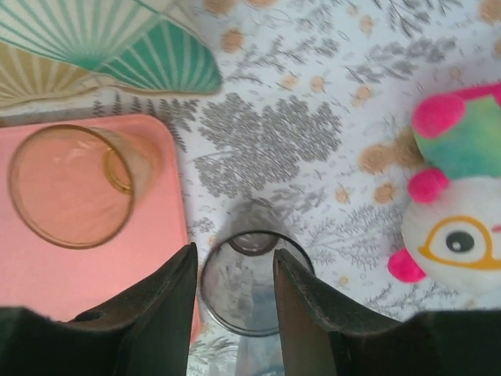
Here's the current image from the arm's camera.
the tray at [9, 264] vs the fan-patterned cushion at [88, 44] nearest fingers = The fan-patterned cushion
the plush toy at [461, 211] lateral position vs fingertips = Right: 0.195 m
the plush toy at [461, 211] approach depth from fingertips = 0.111 m
